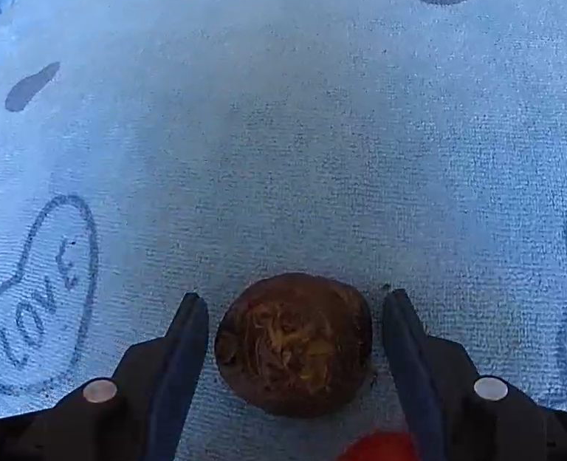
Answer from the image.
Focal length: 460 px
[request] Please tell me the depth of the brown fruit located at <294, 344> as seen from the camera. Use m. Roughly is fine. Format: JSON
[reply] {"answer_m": 0.11}
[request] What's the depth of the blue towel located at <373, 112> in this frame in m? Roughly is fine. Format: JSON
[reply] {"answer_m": 0.15}
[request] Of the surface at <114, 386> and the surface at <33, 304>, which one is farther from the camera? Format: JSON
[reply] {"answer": "surface at <33, 304>"}
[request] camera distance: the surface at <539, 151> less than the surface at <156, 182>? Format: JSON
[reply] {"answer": true}
